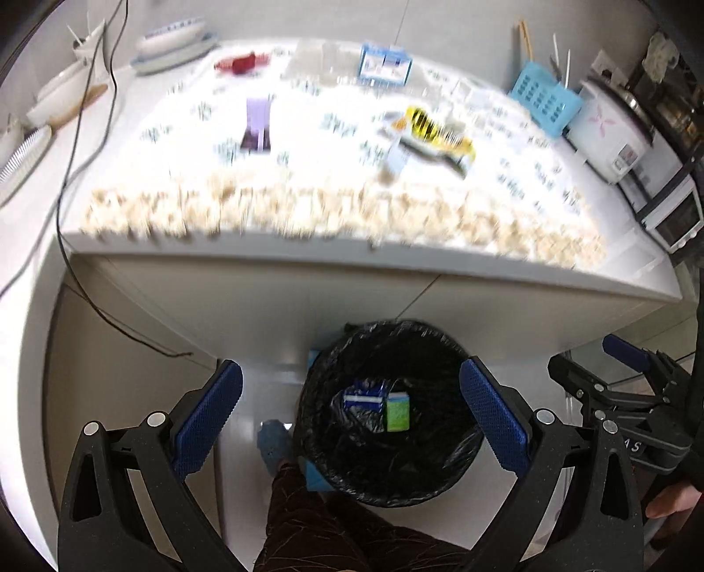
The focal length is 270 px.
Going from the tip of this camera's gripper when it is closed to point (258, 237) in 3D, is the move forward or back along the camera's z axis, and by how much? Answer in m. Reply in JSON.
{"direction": "forward", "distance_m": 0.051}

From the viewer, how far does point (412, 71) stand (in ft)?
1.16

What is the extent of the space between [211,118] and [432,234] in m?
0.25

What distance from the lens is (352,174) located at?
7.88 inches

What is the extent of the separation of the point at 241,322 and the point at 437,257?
0.34 meters

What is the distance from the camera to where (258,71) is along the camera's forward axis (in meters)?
0.28

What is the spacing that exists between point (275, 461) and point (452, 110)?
38.53 inches

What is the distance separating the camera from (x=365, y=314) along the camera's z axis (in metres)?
0.39

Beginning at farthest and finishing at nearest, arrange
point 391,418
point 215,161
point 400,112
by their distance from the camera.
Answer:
point 391,418, point 400,112, point 215,161

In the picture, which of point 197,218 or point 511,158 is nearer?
point 197,218

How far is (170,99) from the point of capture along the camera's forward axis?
221 mm

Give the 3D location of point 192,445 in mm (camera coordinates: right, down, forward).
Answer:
(-47, 47, 62)

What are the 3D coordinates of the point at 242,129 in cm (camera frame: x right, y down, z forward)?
(-10.2, -15.3, 21.2)

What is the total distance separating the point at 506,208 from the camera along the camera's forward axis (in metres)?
0.22

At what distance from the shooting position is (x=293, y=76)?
0.28 meters

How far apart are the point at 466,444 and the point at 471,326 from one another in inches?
8.22

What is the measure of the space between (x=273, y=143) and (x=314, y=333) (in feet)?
1.11

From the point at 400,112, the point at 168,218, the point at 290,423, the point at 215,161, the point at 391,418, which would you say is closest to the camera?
the point at 168,218

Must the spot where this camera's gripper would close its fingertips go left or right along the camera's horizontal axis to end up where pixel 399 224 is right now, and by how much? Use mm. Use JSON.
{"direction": "right", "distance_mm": 36}

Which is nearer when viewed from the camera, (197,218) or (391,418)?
(197,218)

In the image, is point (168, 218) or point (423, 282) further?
point (423, 282)

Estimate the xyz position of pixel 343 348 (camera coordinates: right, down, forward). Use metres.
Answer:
(-0.008, 0.081, 0.368)

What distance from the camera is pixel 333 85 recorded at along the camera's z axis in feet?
0.91

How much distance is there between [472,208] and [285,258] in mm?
162

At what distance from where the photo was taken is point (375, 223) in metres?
0.19

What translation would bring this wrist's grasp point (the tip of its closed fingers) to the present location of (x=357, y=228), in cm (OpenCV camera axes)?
(0.5, -7.6, 5.2)

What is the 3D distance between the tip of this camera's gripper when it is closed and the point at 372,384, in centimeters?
48.3
